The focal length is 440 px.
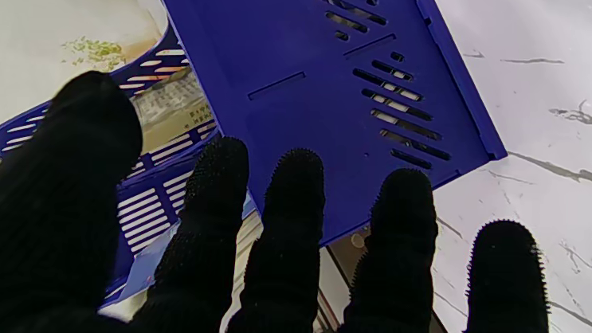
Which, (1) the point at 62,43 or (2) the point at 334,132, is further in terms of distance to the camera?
(1) the point at 62,43

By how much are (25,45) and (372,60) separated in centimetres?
74.5

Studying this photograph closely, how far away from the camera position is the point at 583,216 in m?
0.20

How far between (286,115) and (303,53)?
3.2 cm

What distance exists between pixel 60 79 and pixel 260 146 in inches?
25.15

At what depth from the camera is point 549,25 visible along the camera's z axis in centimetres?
17.3

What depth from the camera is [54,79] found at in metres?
0.70

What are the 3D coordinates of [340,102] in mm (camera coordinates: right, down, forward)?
(21, -32, 214)

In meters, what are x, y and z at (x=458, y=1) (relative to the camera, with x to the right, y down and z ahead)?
(0.077, -0.079, 0.209)

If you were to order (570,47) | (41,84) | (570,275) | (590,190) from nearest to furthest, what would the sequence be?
(570,47)
(590,190)
(570,275)
(41,84)

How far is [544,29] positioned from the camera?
176mm

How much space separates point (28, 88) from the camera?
27.08 inches

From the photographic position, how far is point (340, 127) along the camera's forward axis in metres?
0.21

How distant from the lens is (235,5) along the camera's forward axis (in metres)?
0.21

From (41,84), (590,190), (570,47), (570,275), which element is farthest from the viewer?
(41,84)

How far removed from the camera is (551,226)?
0.22m

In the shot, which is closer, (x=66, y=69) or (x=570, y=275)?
(x=570, y=275)

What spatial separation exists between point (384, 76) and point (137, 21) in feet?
2.24

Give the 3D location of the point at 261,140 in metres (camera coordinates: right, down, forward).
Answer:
(-0.017, -0.012, 0.204)

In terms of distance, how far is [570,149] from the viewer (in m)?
0.19

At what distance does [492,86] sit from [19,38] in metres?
0.81

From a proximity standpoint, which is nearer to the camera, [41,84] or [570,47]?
[570,47]

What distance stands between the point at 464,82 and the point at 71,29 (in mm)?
753
